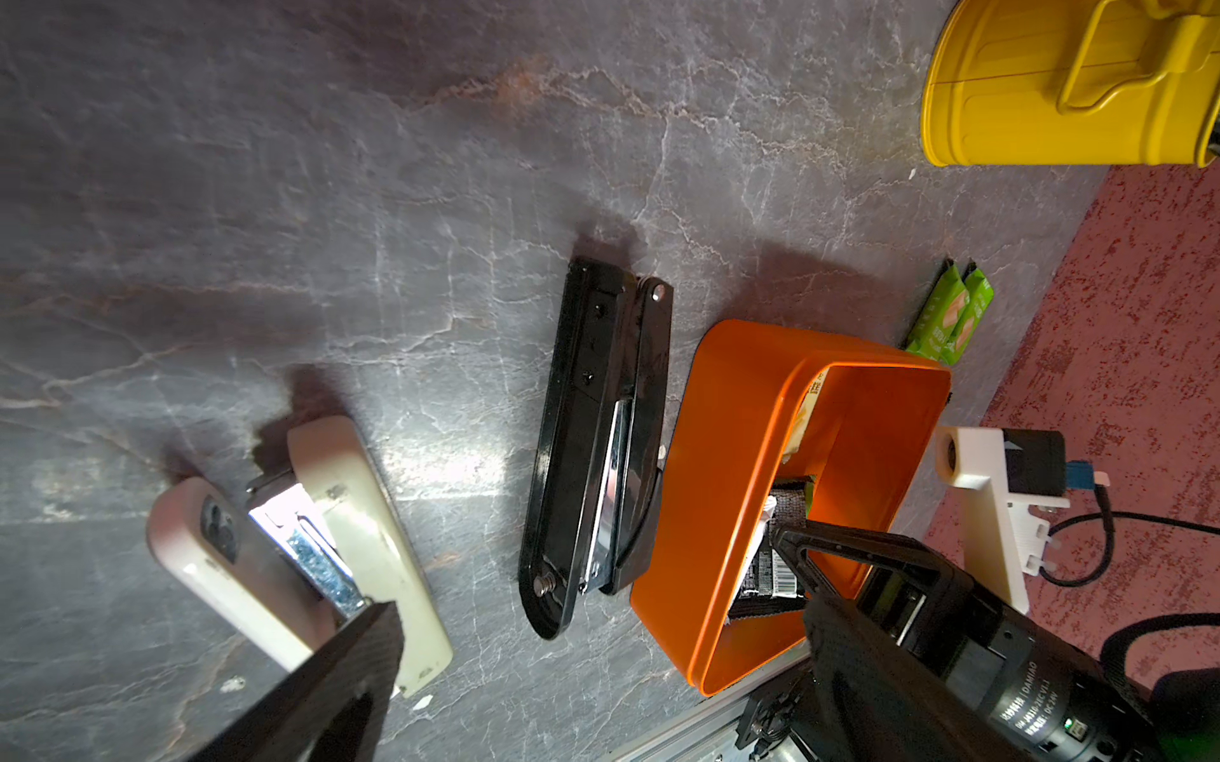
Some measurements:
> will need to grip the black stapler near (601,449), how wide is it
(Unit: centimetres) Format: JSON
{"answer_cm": 5.4}
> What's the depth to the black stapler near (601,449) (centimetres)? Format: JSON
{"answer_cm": 17.0}
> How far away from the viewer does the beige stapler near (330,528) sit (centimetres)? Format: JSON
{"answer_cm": 12.0}
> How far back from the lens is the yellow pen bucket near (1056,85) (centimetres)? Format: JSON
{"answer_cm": 20.9}
